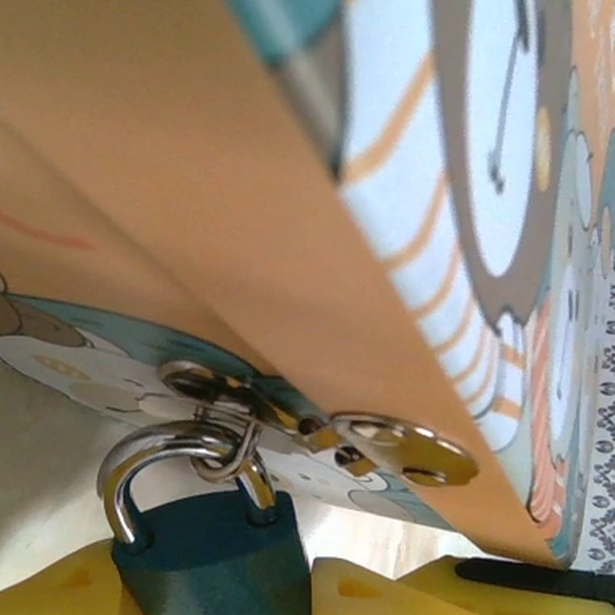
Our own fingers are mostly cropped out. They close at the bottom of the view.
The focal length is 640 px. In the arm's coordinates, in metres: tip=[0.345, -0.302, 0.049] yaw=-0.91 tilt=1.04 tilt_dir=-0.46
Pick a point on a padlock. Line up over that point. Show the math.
Padlock: at (213, 578)
Going straight down, the gripper lands at: (63, 542)
Error right in the picture ≈ -0.013 m (measured parallel to the ground, though from here the point appears right of the landing spot)
Error up in the picture ≈ 0.008 m (measured parallel to the ground, though from here the point appears below the landing spot)
Picture right, in the arm's axes = (cos(yaw), sin(yaw)) = (cos(-0.91), sin(-0.91)) = (0.614, -0.790)
Picture up, in the arm's axes = (-sin(yaw), cos(yaw)) = (0.790, 0.614)
Move = error right × picture right + error up × picture up = -0.013 × (0.614, -0.790) + 0.008 × (0.790, 0.614) = (-0.002, 0.015) m
Target = tip + move = (0.345, -0.302) + (-0.002, 0.015) = (0.343, -0.287) m
Length of the move = √((-0.002)² + 0.015²) = 0.015 m
Lined up to begin with (within 0.02 m)? 0.015 < 0.02, so yes
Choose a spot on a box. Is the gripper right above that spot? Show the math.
Box: at (197, 156)
Going straight down, the gripper lands at: (63, 542)
Error right in the picture ≈ -0.047 m (measured parallel to the ground, though from here the point appears right of the landing spot)
Error up in the picture ≈ 0.049 m
Picture right, in the arm's axes = (cos(yaw), sin(yaw)) = (cos(-0.91), sin(-0.91)) = (0.614, -0.790)
Picture up, in the arm's axes = (-sin(yaw), cos(yaw)) = (0.790, 0.614)
Move = error right × picture right + error up × picture up = -0.047 × (0.614, -0.790) + 0.049 × (0.790, 0.614) = (0.010, 0.067) m
Target = tip + move = (0.345, -0.302) + (0.010, 0.067) = (0.355, -0.235) m
Length of the move = √(0.010² + 0.067²) = 0.068 m
Lined up (within 0.02 m)? 0.068 ≥ 0.02, so no
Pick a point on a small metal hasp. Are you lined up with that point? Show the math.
Small metal hasp: at (252, 408)
Going straight down, the gripper lands at: (63, 542)
Error right in the picture ≈ -0.011 m (measured parallel to the ground, though from here the point appears right of the landing spot)
Error up in the picture ≈ 0.029 m
Picture right, in the arm's axes = (cos(yaw), sin(yaw)) = (cos(-0.91), sin(-0.91)) = (0.614, -0.790)
Picture up, in the arm's axes = (-sin(yaw), cos(yaw)) = (0.790, 0.614)
Move = error right × picture right + error up × picture up = -0.011 × (0.614, -0.790) + 0.029 × (0.790, 0.614) = (0.016, 0.026) m
Target = tip + move = (0.345, -0.302) + (0.016, 0.026) = (0.361, -0.276) m
Length of the move = √(0.016² + 0.026²) = 0.031 m
Lined up (within 0.02 m)? 0.031 ≥ 0.02, so no
